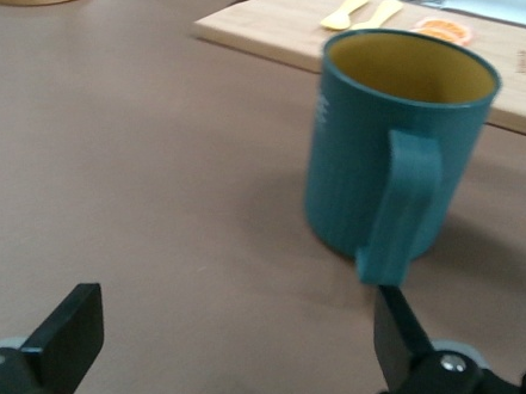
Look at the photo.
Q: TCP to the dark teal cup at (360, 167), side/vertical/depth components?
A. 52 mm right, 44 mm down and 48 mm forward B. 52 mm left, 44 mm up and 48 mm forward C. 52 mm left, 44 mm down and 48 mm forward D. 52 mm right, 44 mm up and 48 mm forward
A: D. 52 mm right, 44 mm up and 48 mm forward
